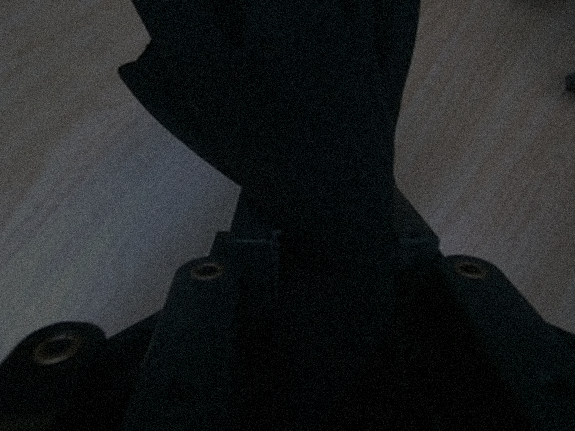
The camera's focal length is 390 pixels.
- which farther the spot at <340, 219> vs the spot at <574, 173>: The spot at <574, 173>.
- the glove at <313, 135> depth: 8.0 cm.
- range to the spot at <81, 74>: 22.9 cm.
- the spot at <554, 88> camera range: 26.0 cm.
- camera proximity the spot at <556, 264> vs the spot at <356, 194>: The spot at <356, 194>.
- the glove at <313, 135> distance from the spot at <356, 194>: 1.5 cm.
